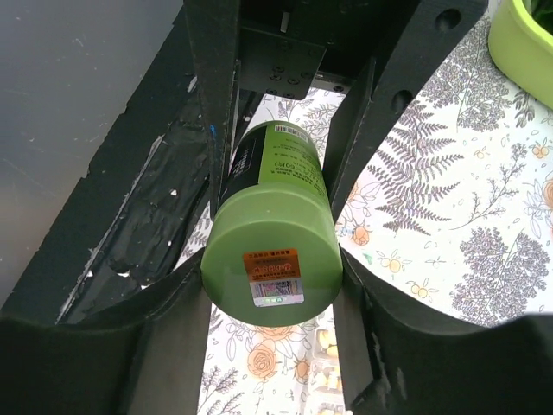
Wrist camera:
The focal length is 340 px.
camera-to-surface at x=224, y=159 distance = 152mm
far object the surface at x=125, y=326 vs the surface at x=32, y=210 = the surface at x=32, y=210
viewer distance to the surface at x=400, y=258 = 336mm
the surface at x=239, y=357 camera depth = 313mm
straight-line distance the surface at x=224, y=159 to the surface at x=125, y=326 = 97mm
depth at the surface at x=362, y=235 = 340mm
